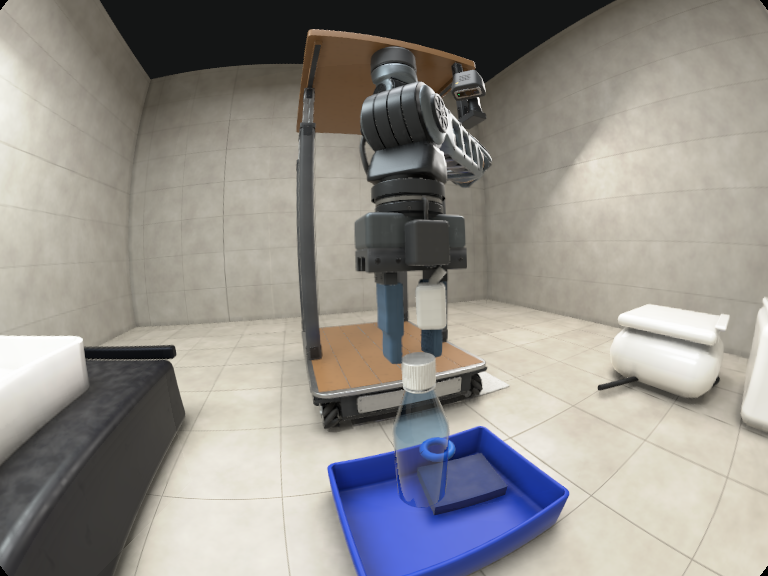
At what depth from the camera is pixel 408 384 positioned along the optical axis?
0.253 meters

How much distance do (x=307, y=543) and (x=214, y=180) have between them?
2.526 metres

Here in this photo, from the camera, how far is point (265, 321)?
7.266 feet

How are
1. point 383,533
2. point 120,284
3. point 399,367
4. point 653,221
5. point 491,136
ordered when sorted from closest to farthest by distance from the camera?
point 383,533, point 399,367, point 653,221, point 120,284, point 491,136

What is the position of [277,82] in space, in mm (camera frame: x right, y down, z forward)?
(-999, -1927, 2065)

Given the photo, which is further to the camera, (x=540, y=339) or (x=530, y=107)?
(x=530, y=107)

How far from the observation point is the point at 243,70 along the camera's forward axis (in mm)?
1935

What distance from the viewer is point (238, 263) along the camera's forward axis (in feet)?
7.127

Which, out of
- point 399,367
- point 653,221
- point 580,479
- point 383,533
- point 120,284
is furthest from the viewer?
point 120,284

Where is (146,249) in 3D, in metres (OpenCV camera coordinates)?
(-2.072, -0.336, 1.873)

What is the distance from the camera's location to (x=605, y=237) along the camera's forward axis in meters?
1.568

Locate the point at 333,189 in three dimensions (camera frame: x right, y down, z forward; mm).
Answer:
(-440, -858, 2363)

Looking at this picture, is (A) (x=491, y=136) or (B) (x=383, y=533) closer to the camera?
(B) (x=383, y=533)

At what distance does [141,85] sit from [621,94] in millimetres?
3960

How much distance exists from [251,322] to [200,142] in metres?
1.671

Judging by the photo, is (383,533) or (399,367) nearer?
(383,533)

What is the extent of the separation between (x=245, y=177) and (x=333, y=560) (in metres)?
2.519

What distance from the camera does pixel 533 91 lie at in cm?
190.5

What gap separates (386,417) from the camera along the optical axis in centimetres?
81.9

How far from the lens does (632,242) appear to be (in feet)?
4.459

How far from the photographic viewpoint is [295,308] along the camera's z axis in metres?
2.365

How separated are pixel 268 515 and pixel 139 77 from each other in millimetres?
3282

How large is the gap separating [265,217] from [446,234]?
2.307m
